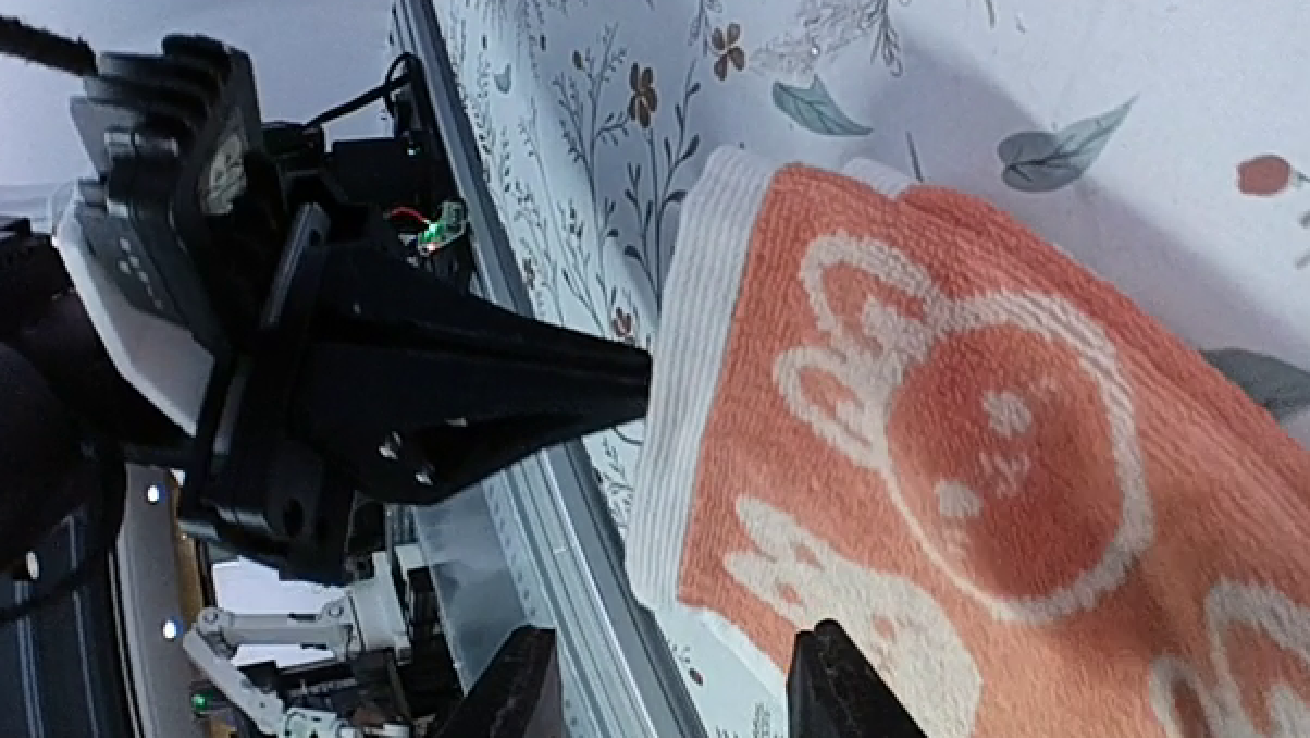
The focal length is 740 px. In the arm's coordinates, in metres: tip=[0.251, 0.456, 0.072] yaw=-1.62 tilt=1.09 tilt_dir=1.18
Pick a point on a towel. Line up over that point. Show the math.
Towel: at (925, 438)
Where the gripper would land: (903, 563)
Gap right in the picture ≈ 0.008 m
Gap up in the picture ≈ 0.026 m
Picture right, in the arm's axes = (cos(yaw), sin(yaw)) = (cos(-1.62), sin(-1.62)) = (-0.049, -0.999)
Picture up, in the arm's axes = (-sin(yaw), cos(yaw)) = (0.999, -0.049)
Move = gap right × picture right + gap up × picture up = 0.008 × (-0.049, -0.999) + 0.026 × (0.999, -0.049) = (0.026, -0.009) m
Target = tip + move = (0.251, 0.456) + (0.026, -0.009) = (0.277, 0.447) m
Distance to move = √(0.026² + (-0.009)²) = 0.028 m
Lined up already (within 0.02 m)? 0.028 ≥ 0.02, so no
